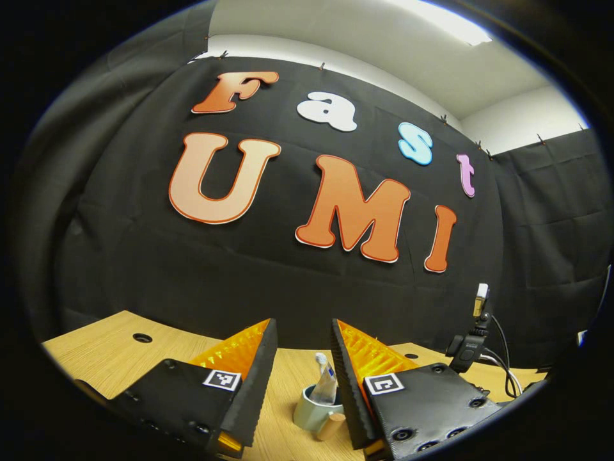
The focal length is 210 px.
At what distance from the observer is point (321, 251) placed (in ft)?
1.988

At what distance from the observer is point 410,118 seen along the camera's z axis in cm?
77.2

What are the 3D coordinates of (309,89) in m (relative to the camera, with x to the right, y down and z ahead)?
(0.005, -0.655, 0.648)

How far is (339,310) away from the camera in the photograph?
61.4 centimetres

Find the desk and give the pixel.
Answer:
(106,355)

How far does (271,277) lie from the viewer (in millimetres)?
567

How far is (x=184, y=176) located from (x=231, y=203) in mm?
186

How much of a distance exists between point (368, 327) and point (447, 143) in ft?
3.615

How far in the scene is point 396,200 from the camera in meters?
0.681

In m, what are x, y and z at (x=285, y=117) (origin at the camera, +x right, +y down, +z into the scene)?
(-0.077, -0.449, 0.614)

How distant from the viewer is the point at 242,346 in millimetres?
97

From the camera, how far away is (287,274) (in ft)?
1.900

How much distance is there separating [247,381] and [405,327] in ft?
2.755

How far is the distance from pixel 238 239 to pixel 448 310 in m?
0.983

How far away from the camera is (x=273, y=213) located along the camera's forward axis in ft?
1.897

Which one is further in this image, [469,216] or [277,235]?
[469,216]

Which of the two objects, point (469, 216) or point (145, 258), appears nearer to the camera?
point (145, 258)

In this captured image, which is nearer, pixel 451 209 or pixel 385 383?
pixel 385 383
